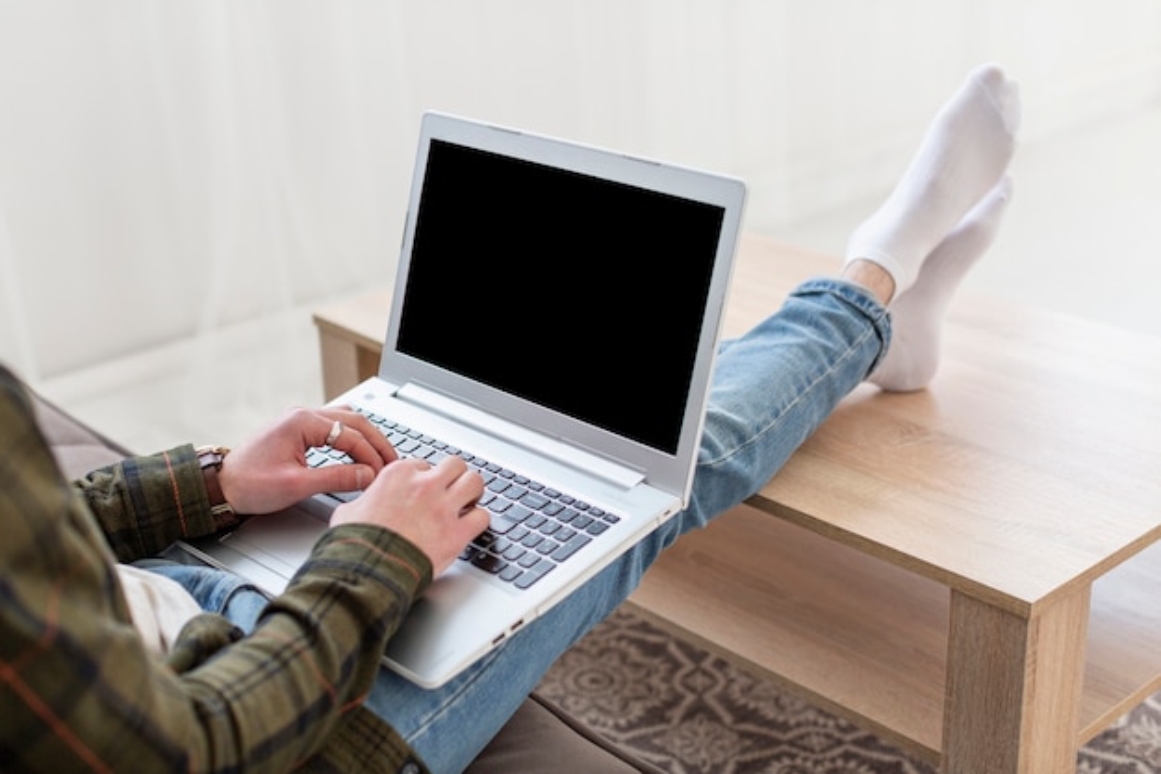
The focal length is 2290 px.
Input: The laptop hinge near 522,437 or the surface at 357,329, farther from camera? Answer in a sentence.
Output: Of the laptop hinge near 522,437 and the surface at 357,329, the more remote from the camera is the surface at 357,329.
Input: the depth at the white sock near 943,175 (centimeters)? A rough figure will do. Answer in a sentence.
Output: From the viewpoint of this photo, the white sock near 943,175 is 243 centimeters away.
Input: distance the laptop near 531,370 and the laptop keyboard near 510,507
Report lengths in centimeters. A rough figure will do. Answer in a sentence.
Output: Between the laptop near 531,370 and the laptop keyboard near 510,507, the distance is 17 centimeters.
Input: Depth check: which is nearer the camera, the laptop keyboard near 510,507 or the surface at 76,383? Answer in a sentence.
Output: From the camera's viewpoint, the closer of the laptop keyboard near 510,507 and the surface at 76,383 is the laptop keyboard near 510,507.
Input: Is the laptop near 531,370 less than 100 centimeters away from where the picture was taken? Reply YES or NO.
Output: NO
